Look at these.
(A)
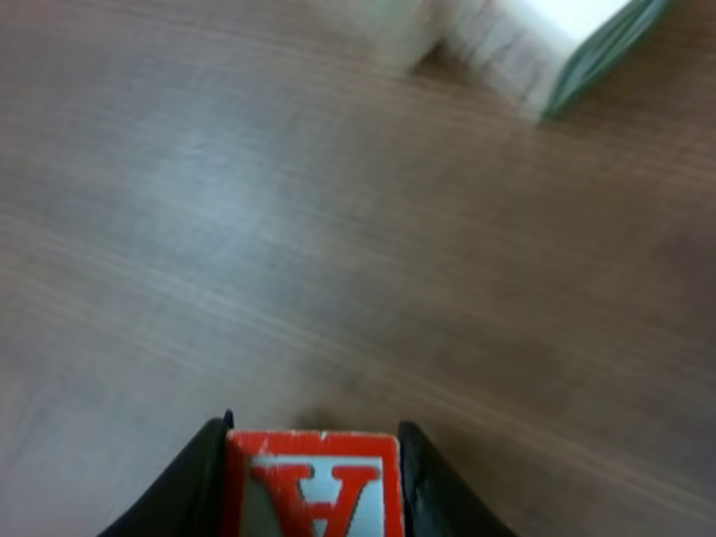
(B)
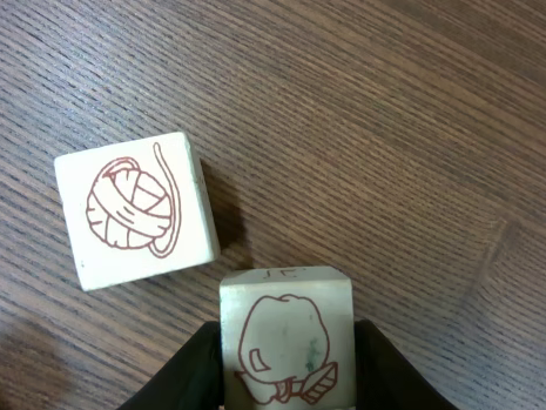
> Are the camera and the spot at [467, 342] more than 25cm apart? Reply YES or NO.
NO
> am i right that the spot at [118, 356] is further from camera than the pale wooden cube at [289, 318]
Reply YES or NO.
YES
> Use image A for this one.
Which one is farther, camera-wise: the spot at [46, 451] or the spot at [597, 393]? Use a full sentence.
Between the spot at [46, 451] and the spot at [597, 393], the greater distance from the camera belongs to the spot at [46, 451].
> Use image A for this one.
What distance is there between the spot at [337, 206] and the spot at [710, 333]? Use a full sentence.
The actual distance between the spot at [337, 206] and the spot at [710, 333] is close to 7.9cm.
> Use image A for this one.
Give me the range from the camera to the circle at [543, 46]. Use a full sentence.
Judging by eye, the circle at [543, 46] is 8.3cm from the camera.
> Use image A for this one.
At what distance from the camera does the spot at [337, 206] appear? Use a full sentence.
The spot at [337, 206] has a depth from the camera of 11.5cm.
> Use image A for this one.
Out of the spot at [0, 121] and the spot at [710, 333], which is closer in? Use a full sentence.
The nearer to the camera, of the spot at [0, 121] and the spot at [710, 333], is the spot at [710, 333].
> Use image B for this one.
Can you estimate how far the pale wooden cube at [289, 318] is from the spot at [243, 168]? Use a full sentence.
The straight-line distance between the spot at [243, 168] and the pale wooden cube at [289, 318] is 5.1cm.
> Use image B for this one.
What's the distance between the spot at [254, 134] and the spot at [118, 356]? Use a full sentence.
Measured in 3D, the distance from the spot at [254, 134] to the spot at [118, 356] is 7.7cm.
